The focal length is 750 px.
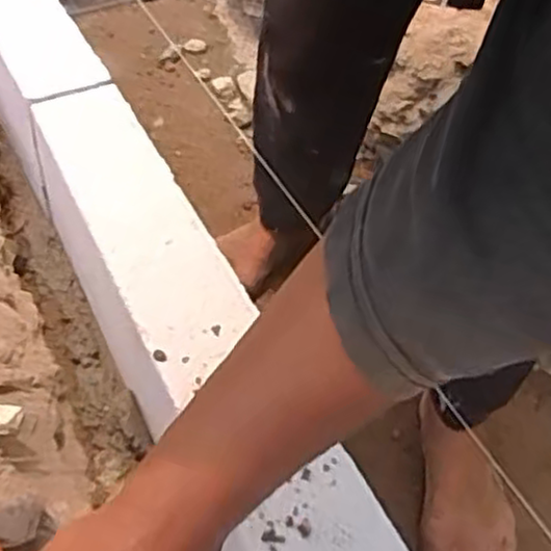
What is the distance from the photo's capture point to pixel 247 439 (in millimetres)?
286

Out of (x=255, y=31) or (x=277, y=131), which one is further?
(x=255, y=31)

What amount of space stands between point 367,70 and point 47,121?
0.34 metres

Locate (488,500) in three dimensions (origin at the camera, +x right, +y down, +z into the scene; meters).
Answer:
(0.203, 0.210, 0.755)

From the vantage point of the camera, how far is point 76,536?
0.31m

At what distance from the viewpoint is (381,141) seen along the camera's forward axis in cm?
98.3

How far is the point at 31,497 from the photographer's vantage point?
23.19 inches

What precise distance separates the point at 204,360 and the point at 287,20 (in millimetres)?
285

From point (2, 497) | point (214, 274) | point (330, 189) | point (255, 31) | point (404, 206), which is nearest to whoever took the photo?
point (404, 206)

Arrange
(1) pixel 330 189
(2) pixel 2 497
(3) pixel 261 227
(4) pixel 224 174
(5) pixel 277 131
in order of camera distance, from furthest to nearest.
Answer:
(4) pixel 224 174
(3) pixel 261 227
(1) pixel 330 189
(5) pixel 277 131
(2) pixel 2 497

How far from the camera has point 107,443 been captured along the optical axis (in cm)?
74.8

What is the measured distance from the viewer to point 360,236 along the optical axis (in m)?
0.28

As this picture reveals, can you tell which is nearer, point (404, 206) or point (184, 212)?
point (404, 206)

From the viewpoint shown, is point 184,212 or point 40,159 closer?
point 184,212

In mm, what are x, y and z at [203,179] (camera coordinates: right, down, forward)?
(-102, -137, 1049)

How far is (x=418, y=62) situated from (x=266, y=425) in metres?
0.76

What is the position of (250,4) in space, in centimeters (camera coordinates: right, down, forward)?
(-4.2, -43.9, 117.1)

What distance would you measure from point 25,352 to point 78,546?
1.532ft

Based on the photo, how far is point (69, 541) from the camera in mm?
308

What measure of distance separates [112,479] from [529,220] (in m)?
0.56

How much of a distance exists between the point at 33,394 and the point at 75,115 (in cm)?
28.3

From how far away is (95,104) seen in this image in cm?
79.4

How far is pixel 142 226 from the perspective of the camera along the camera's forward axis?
69.9 centimetres
